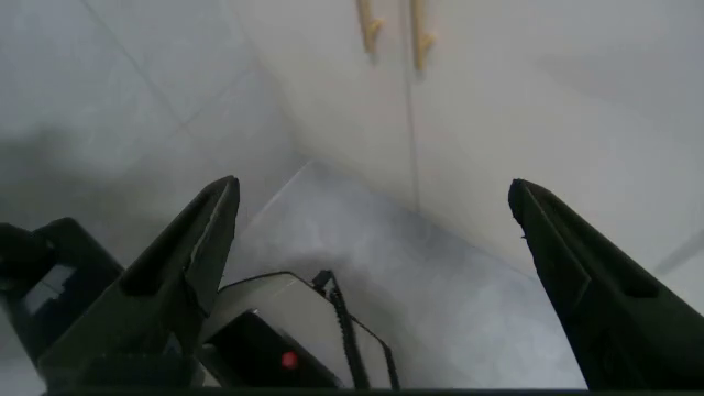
Q1. Looking at this photo, what's the depth of pixel 68,53? Answer in mm. No need to be exact. Number only.
A1. 566

Q2. What is the depth separation between pixel 250,34 and pixel 279,210, the farther of the two? Answer in mm. No need to be exact. Number only.
A2. 323

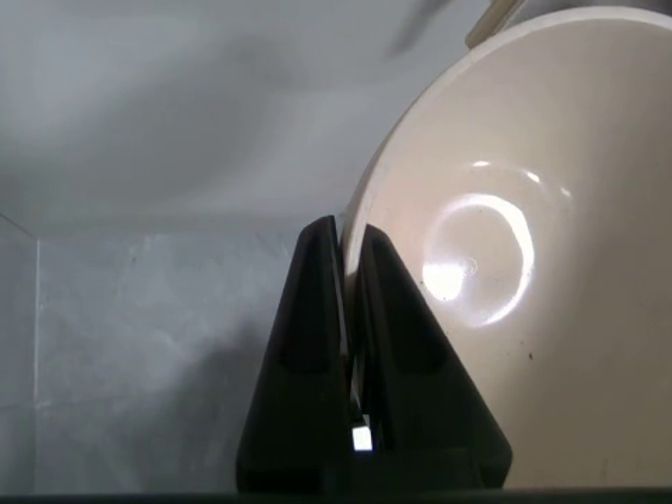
Q3. Looking at this photo, what's the depth of pixel 657,433? Answer in mm. No need to be exact. Number only.
A3. 162

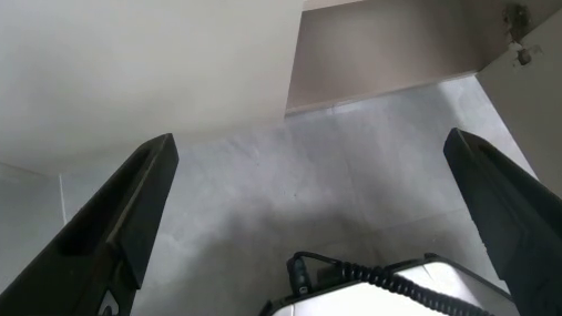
Q4. Looking at this photo, what's the depth of pixel 246,255? Answer in mm. No need to be exact. Number only.
A4. 683

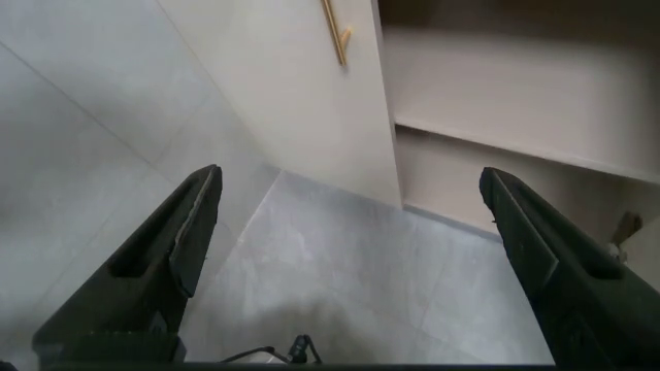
Q5. Looking at this photo, what's the depth of pixel 557,34? Answer in mm. No need to be exact. Number only.
A5. 539

